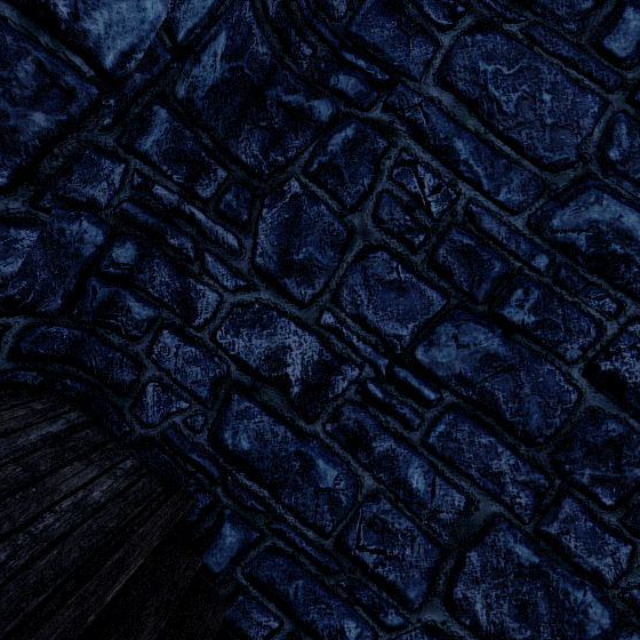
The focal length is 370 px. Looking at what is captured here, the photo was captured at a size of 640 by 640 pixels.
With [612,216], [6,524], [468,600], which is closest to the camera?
[6,524]

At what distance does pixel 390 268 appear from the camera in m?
2.79

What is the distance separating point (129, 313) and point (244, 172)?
4.85 ft

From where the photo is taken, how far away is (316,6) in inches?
105

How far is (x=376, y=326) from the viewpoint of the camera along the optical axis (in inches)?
111

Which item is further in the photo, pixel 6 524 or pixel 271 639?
pixel 271 639

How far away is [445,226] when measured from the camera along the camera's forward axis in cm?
274

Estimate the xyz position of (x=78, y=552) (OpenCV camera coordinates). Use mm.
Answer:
(-1315, 1260, 2003)

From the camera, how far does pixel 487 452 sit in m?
2.75

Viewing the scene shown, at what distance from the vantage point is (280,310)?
288cm

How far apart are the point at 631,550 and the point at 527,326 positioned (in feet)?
5.65

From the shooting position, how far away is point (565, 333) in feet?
8.77

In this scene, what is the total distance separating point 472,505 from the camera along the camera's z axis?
278 cm

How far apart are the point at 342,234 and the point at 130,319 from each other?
1.85 metres

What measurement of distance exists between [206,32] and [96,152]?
977 mm

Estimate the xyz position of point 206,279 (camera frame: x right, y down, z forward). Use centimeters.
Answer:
(-92, -33, 294)

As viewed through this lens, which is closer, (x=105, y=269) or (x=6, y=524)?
(x=6, y=524)

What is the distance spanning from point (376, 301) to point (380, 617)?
2.42 meters

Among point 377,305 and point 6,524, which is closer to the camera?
point 6,524

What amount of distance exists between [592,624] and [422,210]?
322 cm

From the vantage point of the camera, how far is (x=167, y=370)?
9.83 ft

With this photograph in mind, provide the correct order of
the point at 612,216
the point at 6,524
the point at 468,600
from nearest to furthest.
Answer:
the point at 6,524 < the point at 612,216 < the point at 468,600

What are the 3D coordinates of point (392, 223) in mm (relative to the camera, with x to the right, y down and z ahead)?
(552, -741, 2775)
